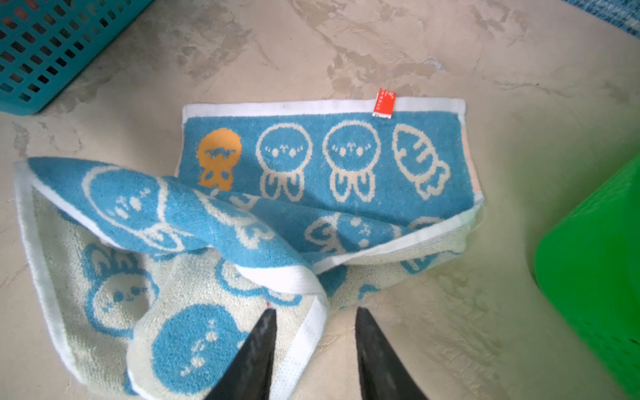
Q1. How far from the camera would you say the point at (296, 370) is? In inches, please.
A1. 5.8 in

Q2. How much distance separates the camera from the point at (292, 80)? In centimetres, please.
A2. 22.0 cm

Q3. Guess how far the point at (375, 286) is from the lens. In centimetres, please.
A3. 16.0 cm

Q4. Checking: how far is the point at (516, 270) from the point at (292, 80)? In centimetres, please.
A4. 24.0 cm

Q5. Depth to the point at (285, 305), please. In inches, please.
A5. 5.8 in

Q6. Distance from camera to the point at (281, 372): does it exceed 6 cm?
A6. Yes

